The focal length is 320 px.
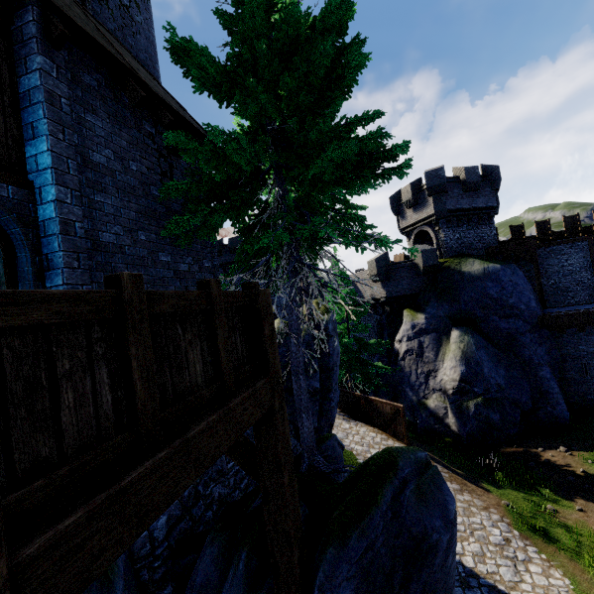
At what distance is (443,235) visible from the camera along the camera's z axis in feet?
79.7

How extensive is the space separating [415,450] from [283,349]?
17.9 feet

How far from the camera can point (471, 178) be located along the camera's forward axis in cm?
2379

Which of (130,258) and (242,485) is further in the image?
(242,485)

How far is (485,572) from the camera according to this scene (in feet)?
31.5

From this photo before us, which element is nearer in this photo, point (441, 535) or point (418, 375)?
point (441, 535)

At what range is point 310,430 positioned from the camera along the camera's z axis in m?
6.19

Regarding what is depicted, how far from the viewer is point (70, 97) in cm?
551

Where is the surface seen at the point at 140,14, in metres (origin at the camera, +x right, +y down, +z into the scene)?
(-6.20, -11.21, 12.51)

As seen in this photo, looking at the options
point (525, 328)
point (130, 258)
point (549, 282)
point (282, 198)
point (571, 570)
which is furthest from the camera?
point (549, 282)

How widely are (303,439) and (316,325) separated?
17.7ft

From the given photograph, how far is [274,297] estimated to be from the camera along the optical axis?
36.4 m

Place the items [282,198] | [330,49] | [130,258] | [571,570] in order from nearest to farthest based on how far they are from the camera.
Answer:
[330,49] < [130,258] < [282,198] < [571,570]

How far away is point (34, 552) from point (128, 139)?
7.40 meters

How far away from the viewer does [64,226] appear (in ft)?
15.2

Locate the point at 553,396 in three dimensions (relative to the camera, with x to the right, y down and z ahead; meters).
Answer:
(14.68, 5.66, 18.01)

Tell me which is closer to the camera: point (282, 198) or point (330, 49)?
point (330, 49)

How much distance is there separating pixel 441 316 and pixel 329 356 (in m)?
13.6

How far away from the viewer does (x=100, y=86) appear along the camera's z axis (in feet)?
20.3

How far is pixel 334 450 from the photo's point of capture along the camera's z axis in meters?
6.61

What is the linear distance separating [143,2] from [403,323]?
2191 centimetres

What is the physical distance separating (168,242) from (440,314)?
745 inches

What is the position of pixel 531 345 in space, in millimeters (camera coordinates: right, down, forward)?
(14236, 2952, 19134)
